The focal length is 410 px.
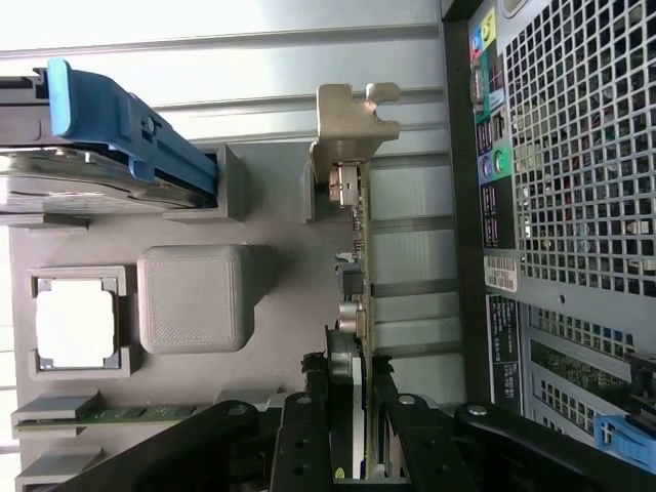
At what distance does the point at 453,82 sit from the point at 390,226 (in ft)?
0.30

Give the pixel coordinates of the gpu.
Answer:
(361, 247)

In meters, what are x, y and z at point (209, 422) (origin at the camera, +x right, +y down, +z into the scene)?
(-0.028, 0.041, 0.095)

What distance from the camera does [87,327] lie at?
8.98 inches

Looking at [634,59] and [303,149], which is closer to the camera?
[634,59]

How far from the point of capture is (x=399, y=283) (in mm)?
254

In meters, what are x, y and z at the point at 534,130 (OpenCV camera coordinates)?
(0.091, -0.053, 0.175)

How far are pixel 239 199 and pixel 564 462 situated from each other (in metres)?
0.19

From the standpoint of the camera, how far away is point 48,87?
93 millimetres

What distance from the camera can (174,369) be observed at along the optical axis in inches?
9.61

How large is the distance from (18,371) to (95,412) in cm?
5.8

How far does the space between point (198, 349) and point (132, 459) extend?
0.100 ft

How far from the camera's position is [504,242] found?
0.690 feet

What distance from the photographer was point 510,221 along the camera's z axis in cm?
20.3

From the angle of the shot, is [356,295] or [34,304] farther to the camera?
[34,304]

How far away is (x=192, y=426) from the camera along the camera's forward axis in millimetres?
93

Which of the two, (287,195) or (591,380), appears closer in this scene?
(591,380)

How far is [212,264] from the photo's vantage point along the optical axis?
0.10m
